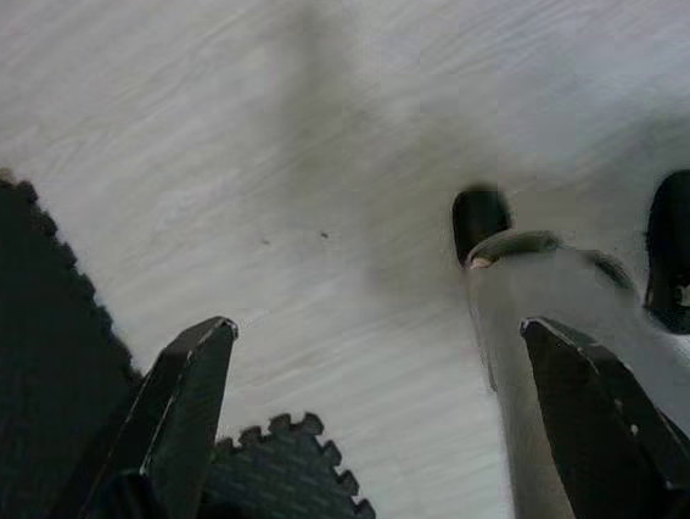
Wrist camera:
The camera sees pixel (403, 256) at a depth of six hundred ten millimetres.
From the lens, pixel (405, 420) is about six hundred sixty millimetres away.
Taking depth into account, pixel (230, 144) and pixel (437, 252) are two hundred eighty-three millimetres apart.
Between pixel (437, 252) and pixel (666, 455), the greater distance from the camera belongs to pixel (437, 252).
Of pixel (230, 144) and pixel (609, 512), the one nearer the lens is pixel (609, 512).
